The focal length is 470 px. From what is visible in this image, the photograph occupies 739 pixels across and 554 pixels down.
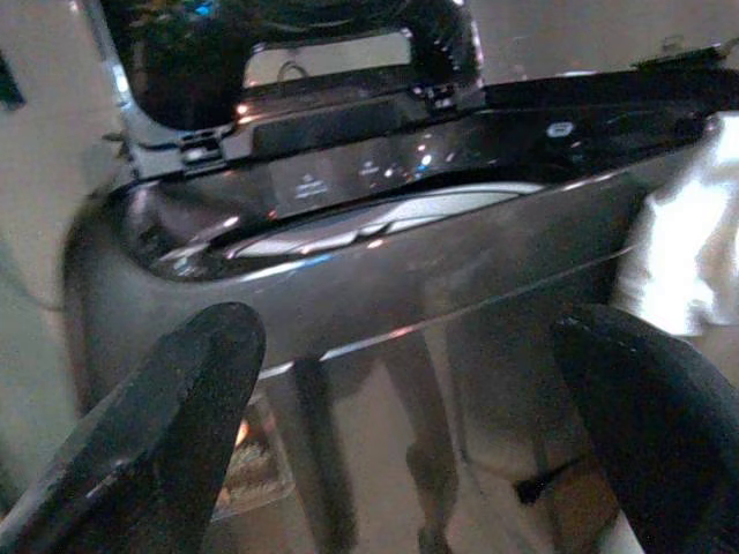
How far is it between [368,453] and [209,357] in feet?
0.638

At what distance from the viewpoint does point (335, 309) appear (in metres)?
0.218

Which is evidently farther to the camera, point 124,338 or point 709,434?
point 124,338

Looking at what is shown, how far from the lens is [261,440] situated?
8.71 inches

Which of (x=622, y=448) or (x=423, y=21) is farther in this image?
(x=423, y=21)

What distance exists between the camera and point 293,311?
0.212m

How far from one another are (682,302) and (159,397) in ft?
0.877

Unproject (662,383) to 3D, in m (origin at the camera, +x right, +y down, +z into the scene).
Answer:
(0.044, 0.016, 0.071)

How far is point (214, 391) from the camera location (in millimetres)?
73

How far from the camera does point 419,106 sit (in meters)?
0.590

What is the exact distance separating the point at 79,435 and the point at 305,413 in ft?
0.568

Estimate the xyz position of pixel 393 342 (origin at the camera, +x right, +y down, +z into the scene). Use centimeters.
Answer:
(1.0, 3.3, 23.5)

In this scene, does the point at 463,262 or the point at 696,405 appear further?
the point at 463,262

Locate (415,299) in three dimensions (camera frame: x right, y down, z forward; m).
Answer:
(0.021, 0.011, 0.233)

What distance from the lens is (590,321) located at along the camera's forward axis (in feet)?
0.298

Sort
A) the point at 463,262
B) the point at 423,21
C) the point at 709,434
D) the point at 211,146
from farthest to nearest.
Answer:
1. the point at 423,21
2. the point at 211,146
3. the point at 463,262
4. the point at 709,434

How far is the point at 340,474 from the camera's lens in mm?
245

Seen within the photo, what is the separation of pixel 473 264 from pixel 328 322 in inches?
3.15

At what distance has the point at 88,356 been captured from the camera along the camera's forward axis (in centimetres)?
20.8

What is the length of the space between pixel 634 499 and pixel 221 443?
0.070 m

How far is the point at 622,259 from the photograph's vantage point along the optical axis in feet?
0.862

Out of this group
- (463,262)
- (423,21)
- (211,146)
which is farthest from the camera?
(423,21)

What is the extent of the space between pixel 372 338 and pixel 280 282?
55mm
